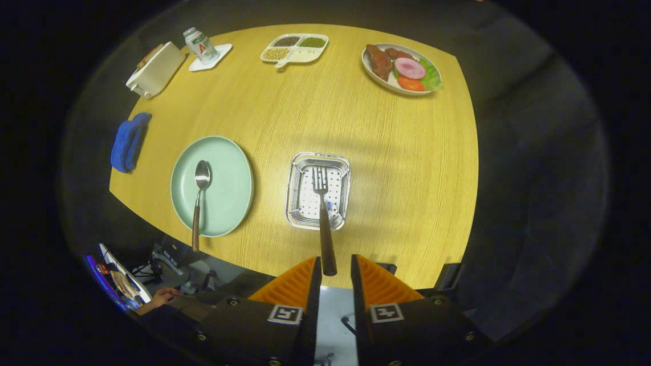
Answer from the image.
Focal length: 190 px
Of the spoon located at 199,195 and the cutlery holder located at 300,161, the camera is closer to the cutlery holder.
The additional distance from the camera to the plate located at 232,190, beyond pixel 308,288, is 23.5 centimetres.
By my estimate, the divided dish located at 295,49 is 36.3 centimetres from the camera.
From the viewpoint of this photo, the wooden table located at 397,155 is 33.2 centimetres away.
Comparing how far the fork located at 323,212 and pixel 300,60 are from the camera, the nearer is the fork located at 323,212.
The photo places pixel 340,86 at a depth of 35.6 centimetres.
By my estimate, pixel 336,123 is 34.4 centimetres from the camera.
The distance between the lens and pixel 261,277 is 79.5 centimetres.
